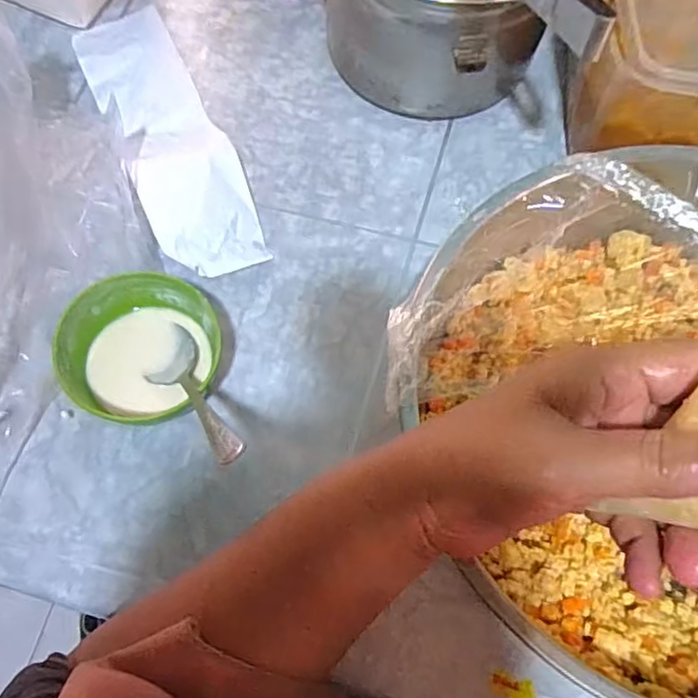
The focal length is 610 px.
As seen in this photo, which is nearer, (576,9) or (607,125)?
(576,9)

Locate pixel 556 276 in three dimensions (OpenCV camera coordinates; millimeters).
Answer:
(124, -41, 390)

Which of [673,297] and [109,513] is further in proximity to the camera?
[673,297]

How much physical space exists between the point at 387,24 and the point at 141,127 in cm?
18.3

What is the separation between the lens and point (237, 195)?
1.399 ft

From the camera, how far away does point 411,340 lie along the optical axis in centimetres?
30.0

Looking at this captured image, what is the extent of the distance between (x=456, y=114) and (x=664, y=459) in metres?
0.35

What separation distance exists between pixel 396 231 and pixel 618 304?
0.15m

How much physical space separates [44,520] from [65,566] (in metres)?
0.03

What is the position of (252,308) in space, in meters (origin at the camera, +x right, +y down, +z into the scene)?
(-0.065, -0.024, 0.409)

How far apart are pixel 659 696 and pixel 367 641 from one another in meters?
0.14

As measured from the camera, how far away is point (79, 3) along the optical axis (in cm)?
48.5

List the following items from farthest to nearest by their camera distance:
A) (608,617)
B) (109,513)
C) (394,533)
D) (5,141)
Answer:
(5,141)
(109,513)
(608,617)
(394,533)

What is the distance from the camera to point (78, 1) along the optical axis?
19.05 inches

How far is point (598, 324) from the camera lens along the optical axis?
0.39 meters

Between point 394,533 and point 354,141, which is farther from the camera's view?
point 354,141

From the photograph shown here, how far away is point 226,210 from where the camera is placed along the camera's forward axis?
41.9 centimetres

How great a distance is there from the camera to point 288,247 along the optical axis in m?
0.43

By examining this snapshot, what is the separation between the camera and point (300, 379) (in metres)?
0.39

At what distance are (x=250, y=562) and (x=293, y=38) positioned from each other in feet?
1.38

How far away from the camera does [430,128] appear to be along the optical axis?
48.4 cm

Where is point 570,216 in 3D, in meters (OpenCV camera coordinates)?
(0.114, -0.066, 0.343)

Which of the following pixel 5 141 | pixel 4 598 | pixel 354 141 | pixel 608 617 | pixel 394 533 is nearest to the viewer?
pixel 394 533
